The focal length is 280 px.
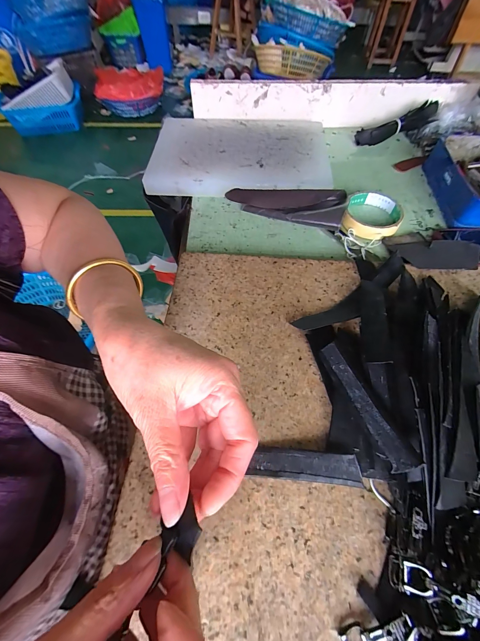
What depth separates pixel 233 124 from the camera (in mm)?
532

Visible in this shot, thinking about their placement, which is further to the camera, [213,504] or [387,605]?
[387,605]

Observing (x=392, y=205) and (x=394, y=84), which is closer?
(x=392, y=205)

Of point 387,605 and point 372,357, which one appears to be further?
point 372,357

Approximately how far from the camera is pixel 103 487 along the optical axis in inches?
10.14

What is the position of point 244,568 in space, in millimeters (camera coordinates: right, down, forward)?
(3, 177, 198)

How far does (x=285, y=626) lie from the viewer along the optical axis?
18.4 cm

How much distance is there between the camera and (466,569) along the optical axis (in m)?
0.180

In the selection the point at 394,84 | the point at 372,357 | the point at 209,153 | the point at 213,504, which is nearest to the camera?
the point at 213,504

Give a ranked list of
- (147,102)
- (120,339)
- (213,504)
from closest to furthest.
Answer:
(213,504), (120,339), (147,102)

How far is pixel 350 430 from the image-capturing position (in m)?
0.236

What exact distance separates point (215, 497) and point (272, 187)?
42.2cm

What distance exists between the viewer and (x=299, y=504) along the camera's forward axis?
21.9 cm

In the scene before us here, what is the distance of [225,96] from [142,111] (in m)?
2.139

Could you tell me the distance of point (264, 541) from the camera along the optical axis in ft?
0.678

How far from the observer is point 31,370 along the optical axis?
199 mm

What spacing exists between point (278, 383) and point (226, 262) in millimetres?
166

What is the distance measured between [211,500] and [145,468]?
0.118m

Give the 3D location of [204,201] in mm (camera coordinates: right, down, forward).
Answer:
(-57, -190, 446)

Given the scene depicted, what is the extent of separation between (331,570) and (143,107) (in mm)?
2747

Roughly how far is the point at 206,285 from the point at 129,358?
0.624 feet

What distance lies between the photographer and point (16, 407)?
0.180 metres

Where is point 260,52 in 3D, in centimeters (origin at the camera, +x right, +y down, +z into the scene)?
(15.5, -205.5, 212.9)
